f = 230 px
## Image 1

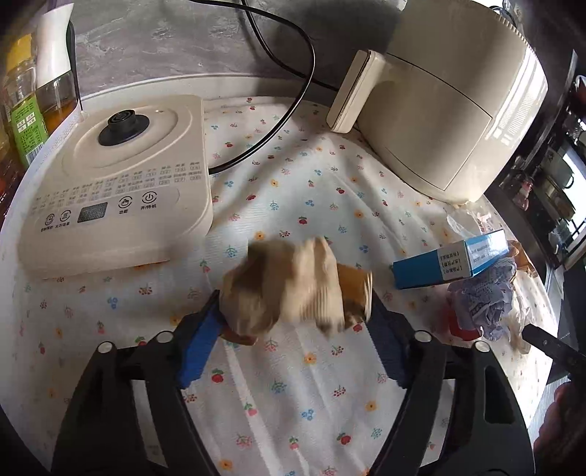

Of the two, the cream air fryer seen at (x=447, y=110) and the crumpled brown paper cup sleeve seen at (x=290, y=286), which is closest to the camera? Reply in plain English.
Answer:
Checking the cream air fryer seen at (x=447, y=110) against the crumpled brown paper cup sleeve seen at (x=290, y=286), the one with less depth is the crumpled brown paper cup sleeve.
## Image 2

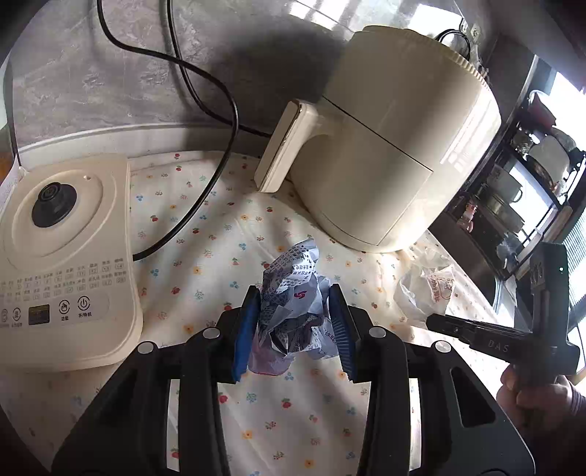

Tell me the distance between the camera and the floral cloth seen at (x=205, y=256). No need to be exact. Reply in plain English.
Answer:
From the viewpoint of this photo, the floral cloth seen at (x=205, y=256) is 181 millimeters away.
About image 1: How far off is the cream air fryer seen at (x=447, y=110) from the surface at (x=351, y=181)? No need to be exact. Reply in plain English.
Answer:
A string stretched from the surface at (x=351, y=181) to the cream air fryer seen at (x=447, y=110) would measure 130 millimeters.
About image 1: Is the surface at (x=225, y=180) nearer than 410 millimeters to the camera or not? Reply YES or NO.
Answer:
YES
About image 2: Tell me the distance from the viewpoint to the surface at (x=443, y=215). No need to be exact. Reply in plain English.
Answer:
The camera is separated from the surface at (x=443, y=215) by 572 millimeters.
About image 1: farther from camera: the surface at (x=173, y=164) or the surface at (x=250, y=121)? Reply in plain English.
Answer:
Between the surface at (x=173, y=164) and the surface at (x=250, y=121), the more distant from the lens is the surface at (x=250, y=121).
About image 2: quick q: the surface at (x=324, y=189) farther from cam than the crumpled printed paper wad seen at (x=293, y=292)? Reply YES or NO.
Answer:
YES
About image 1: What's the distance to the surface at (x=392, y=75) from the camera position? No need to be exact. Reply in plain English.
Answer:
Looking through the camera, the surface at (x=392, y=75) is about 184 millimeters away.
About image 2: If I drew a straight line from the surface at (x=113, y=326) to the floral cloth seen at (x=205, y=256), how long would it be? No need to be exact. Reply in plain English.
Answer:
The surface at (x=113, y=326) and the floral cloth seen at (x=205, y=256) are 100 millimeters apart.
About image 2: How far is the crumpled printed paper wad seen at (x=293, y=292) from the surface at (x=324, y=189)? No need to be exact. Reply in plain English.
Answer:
The distance separating the crumpled printed paper wad seen at (x=293, y=292) and the surface at (x=324, y=189) is roughly 171 millimeters.
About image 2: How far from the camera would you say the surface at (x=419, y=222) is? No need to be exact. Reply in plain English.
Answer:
Along the camera's viewing axis, the surface at (x=419, y=222) is 250 millimeters out.
